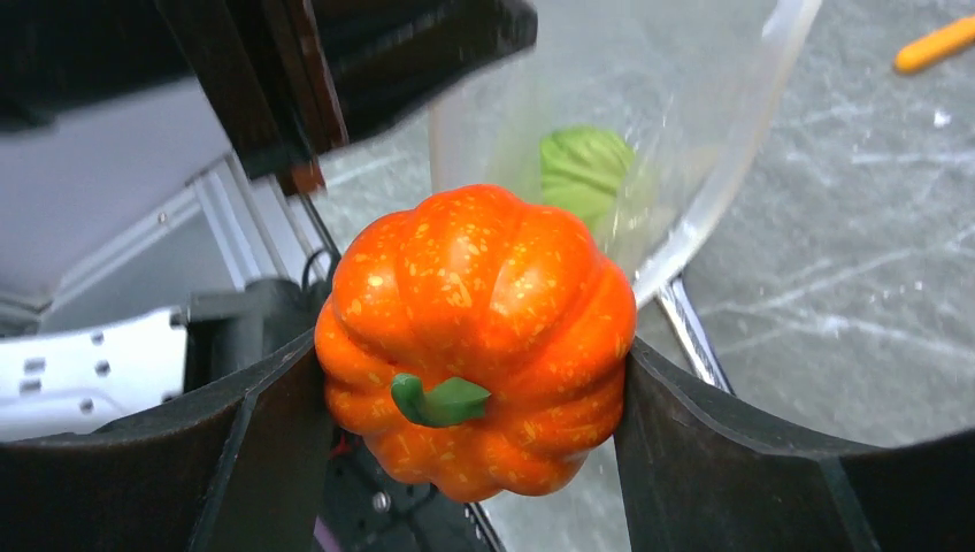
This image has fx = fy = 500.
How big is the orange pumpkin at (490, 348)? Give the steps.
Real size ~ 7.0 cm
Edge pixels: (332, 291), (622, 397)
Size in pixels = sqrt((622 - 332)**2 + (397 - 291)**2) = 309 px
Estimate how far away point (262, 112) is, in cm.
10.5
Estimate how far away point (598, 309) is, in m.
0.106
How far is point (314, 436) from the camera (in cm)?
11.5
